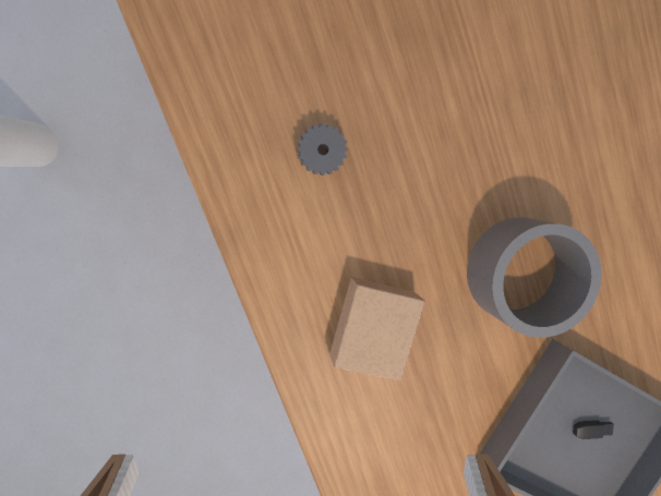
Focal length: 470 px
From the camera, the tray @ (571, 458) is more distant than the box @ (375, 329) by 3.1 inches.
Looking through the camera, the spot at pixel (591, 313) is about 17.4 inches away.
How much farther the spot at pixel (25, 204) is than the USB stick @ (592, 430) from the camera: 20.9 inches.
